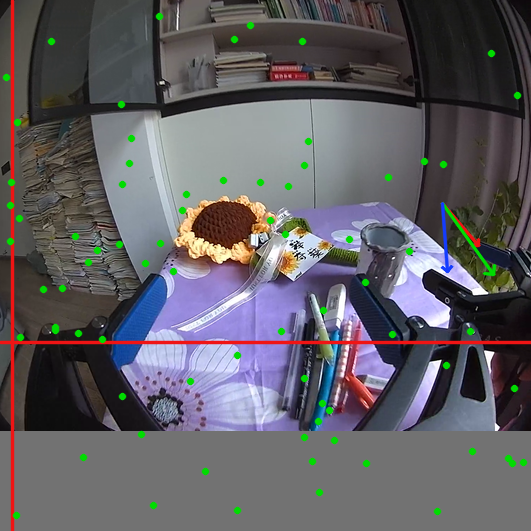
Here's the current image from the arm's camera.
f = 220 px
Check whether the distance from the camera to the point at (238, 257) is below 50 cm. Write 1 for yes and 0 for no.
1
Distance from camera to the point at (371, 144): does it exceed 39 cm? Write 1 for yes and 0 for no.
1
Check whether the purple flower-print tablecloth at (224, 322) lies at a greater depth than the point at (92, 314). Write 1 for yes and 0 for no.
0
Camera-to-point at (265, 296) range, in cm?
31.4 cm.
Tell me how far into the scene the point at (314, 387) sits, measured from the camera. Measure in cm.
17.0 cm.
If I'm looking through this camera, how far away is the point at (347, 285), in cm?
31.7 cm.
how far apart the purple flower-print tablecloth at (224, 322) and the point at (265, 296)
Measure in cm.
7.4 cm.
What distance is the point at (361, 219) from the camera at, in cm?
50.5 cm.
